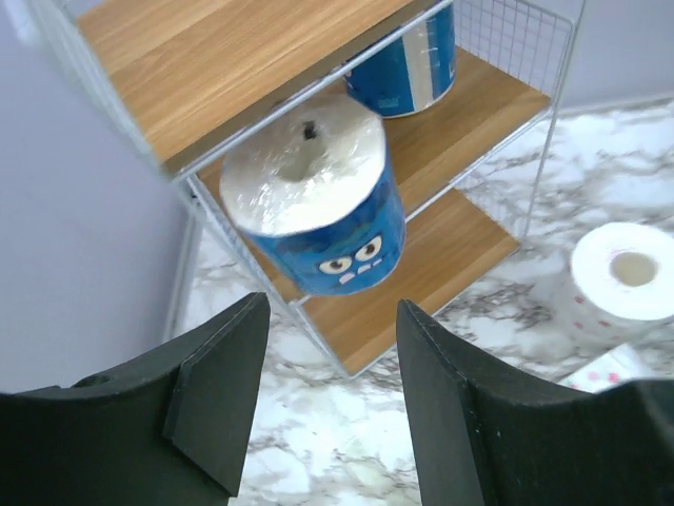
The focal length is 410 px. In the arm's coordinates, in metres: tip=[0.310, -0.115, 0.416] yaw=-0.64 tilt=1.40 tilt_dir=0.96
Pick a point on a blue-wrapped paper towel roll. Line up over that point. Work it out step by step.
Blue-wrapped paper towel roll: pixel (310, 190)
Spot straight below the gripper: (398, 440)
Gap right in the image ≈ -0.019 m
Gap up in the image ≈ 0.096 m
Image right, in the arm's axes = (cos(yaw), sin(yaw)) = (cos(-0.64), sin(-0.64)) = (0.802, -0.597)
Image up, in the arm's axes = (-sin(yaw), cos(yaw)) = (0.597, 0.802)
Move = gap right × image right + gap up × image up = -0.019 × (0.802, -0.597) + 0.096 × (0.597, 0.802) = (0.042, 0.088) m
New position = tip + move = (0.310, -0.115) + (0.042, 0.088) = (0.352, -0.027) m
Distance to move = √(0.042² + 0.088²) = 0.098 m
Lined up to begin with (within 0.02 m)? 0.098 ≥ 0.02, so no
